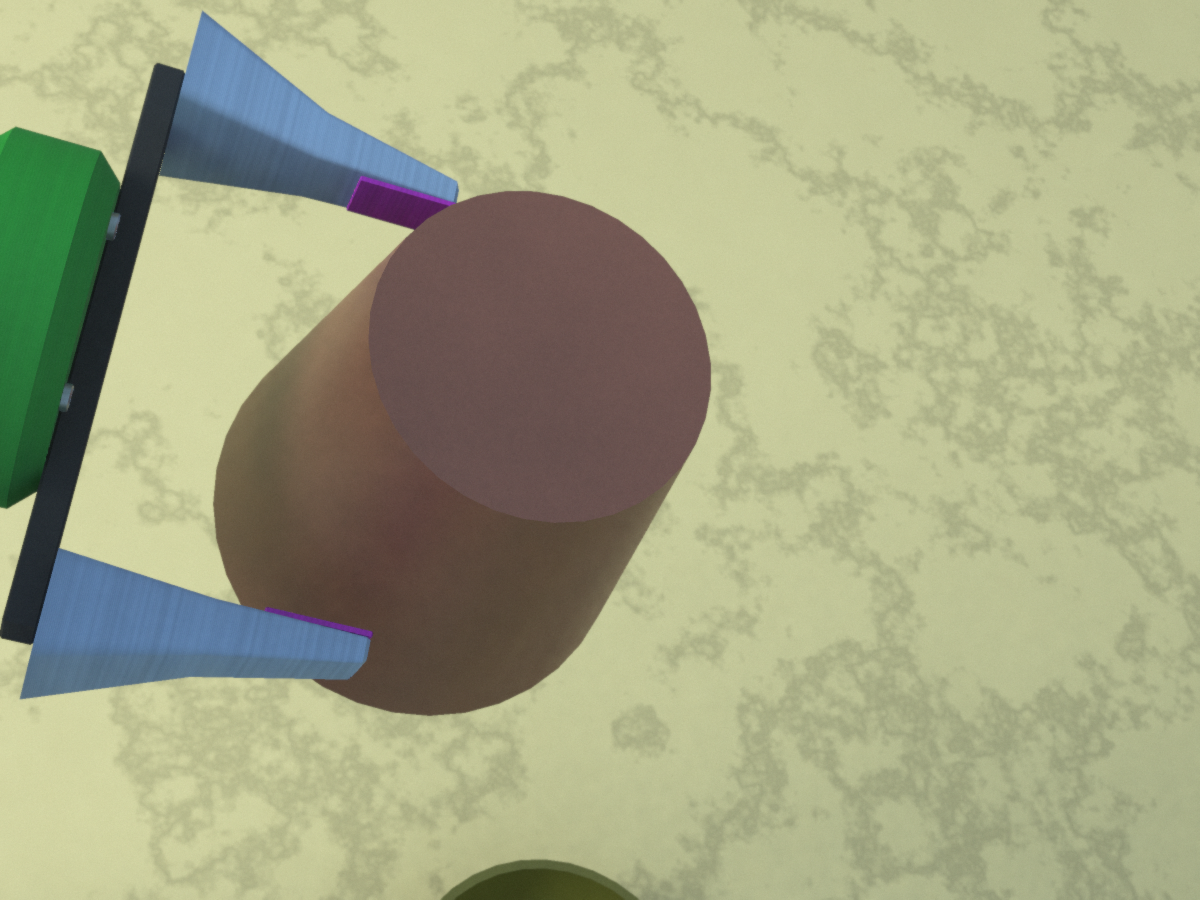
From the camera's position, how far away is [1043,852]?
72.6 centimetres

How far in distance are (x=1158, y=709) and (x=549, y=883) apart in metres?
0.27

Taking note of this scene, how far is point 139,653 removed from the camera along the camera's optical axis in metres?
0.33

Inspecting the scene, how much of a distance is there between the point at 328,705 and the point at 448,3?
13.05 inches

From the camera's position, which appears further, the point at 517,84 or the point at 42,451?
the point at 517,84

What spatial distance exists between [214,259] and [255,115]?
0.39m

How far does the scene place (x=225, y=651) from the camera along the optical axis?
0.34m

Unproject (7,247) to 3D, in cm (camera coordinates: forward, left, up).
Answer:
(32.5, 9.7, 3.3)

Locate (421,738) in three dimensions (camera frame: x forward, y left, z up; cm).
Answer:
(67.8, 6.1, -9.9)

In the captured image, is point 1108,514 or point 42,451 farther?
point 1108,514

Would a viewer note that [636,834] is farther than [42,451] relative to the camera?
Yes

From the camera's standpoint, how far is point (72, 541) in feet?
2.22

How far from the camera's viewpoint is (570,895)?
63.8 cm

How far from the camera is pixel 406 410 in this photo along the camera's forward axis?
1.068 ft

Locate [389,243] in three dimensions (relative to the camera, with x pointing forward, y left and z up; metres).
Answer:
(0.779, 0.083, 0.081)

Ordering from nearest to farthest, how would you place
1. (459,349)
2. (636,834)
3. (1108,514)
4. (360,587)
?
(459,349) < (360,587) < (636,834) < (1108,514)

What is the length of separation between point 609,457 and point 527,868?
321 mm

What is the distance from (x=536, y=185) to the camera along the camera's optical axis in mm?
815

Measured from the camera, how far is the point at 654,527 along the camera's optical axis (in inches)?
29.44

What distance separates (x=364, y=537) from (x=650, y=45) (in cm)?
56.3

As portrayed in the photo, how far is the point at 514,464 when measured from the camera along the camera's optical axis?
32.8cm

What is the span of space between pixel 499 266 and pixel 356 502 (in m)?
0.05

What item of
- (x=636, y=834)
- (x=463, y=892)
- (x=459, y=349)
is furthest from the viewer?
(x=636, y=834)
